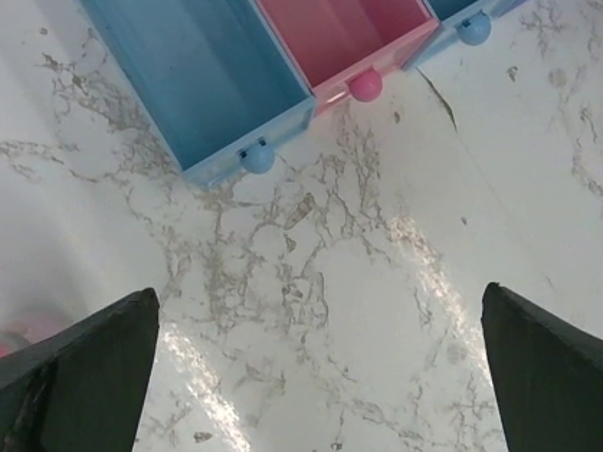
Say whether the point at (431, 150) is located less than 0.71 m from the camera that shot this. Return a boolean.
true
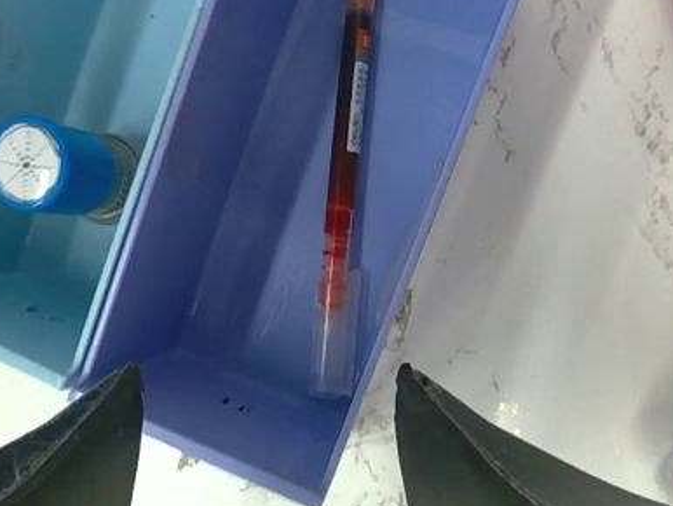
Say whether the point at (407, 470) is located less than 0.09 m from the camera that shot this. Return a boolean.
false
